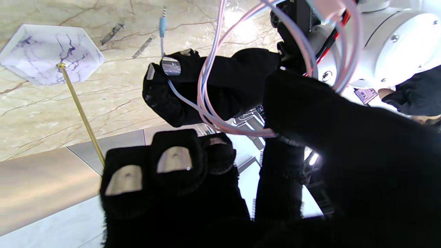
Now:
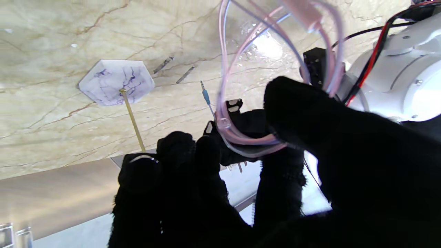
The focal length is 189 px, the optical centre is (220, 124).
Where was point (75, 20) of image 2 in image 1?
out of view
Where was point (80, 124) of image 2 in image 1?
[15, 109]
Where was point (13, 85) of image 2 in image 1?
out of view
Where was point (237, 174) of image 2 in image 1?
hidden
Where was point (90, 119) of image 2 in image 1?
[27, 103]
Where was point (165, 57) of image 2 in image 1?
[113, 24]
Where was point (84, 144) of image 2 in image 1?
[26, 133]
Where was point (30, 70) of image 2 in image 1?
out of view
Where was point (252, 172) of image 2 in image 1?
hidden
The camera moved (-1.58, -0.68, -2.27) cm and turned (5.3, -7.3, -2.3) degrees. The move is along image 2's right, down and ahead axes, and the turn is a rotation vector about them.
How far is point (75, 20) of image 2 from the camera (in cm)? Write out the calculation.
Match in image 1: out of view, so can't triangulate
Depth by eye: about 18.6 cm
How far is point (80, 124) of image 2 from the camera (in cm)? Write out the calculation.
Match in image 1: (15, 109)
Lens distortion: too large to triangulate
Depth by eye: about 32.7 cm
